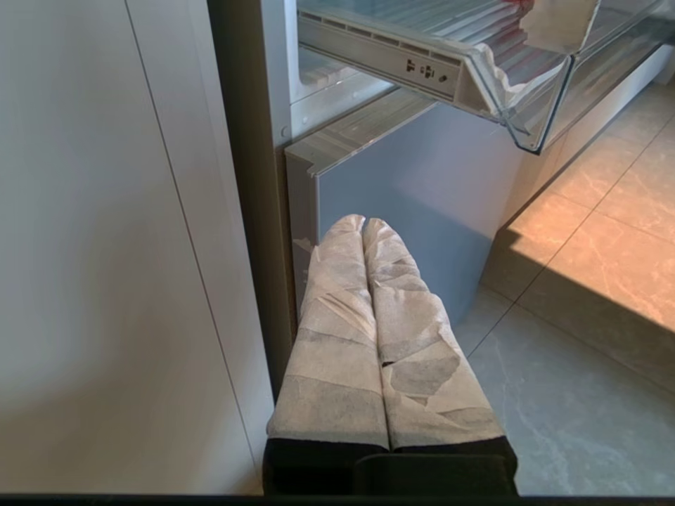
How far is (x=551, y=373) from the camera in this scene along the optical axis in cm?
121.5

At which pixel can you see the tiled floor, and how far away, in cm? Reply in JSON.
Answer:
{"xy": [609, 393], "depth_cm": 118.3}

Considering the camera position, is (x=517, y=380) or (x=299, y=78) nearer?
(x=299, y=78)

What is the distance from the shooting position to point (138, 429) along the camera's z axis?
0.57 meters

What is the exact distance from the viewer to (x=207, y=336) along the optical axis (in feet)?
1.91

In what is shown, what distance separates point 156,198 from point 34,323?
0.488 feet

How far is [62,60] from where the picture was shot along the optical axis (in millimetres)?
304

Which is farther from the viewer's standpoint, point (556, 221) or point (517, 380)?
point (556, 221)

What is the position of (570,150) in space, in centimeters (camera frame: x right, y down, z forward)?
(81.8, -36.2, 166.4)

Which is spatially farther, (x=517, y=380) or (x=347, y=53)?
(x=517, y=380)

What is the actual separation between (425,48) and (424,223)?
350mm

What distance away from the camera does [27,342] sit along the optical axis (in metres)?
0.39

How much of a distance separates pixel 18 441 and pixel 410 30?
21.05 inches

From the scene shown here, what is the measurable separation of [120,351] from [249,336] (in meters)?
0.21

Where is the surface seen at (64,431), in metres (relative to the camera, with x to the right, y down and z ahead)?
(-0.288, 0.188, 0.470)

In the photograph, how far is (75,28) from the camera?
0.990 ft

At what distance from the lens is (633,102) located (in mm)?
2179

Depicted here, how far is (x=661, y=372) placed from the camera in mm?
1231
